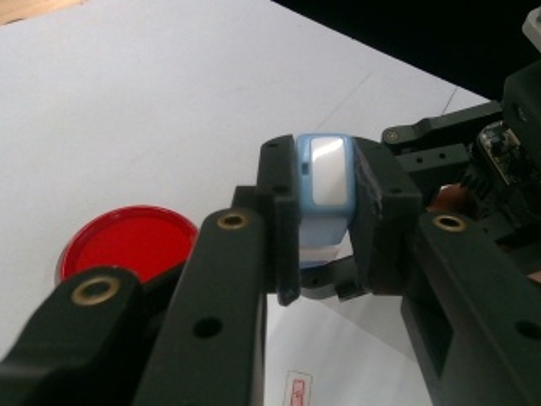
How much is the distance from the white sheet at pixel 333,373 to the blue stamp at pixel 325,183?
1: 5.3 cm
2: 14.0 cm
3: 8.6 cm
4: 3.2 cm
2
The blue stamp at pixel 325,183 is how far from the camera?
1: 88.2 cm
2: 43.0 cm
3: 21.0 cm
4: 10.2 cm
4
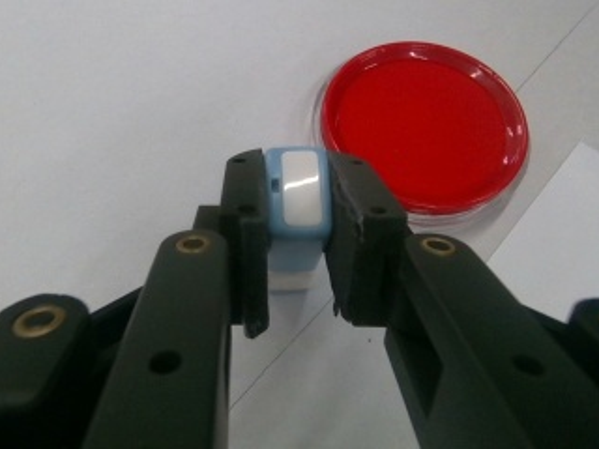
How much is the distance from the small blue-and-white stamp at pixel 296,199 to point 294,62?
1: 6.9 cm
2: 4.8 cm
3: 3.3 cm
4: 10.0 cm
4
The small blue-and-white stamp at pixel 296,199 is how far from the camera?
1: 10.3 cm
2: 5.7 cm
1
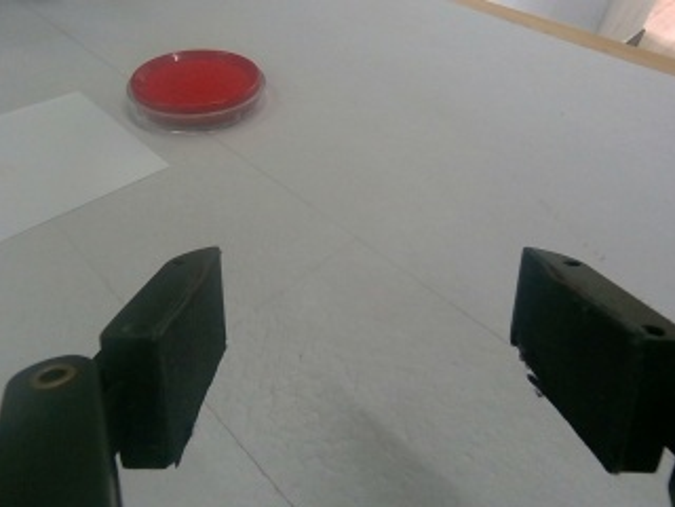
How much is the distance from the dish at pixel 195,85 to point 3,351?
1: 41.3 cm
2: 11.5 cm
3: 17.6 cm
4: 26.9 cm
3
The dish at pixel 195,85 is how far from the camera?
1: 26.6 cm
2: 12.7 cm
1
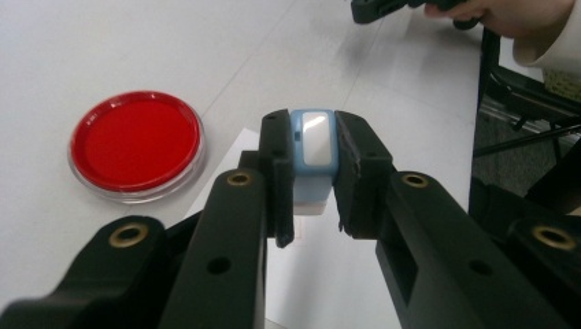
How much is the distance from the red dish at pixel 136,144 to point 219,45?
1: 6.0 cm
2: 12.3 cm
2
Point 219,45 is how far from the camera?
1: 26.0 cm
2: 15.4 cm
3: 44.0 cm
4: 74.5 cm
1
